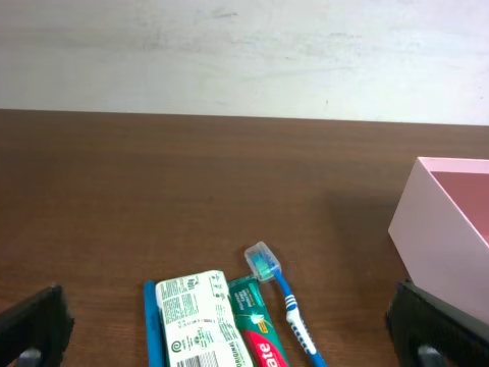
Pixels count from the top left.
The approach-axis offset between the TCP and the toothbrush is 17.3cm.
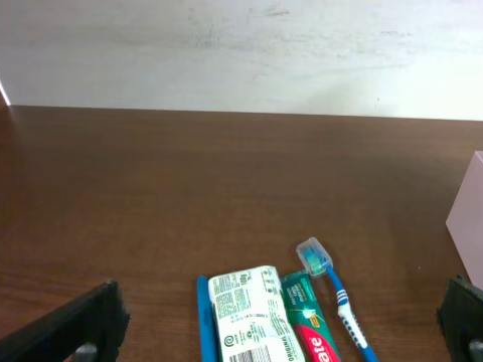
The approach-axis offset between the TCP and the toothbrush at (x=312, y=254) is 17.5cm.
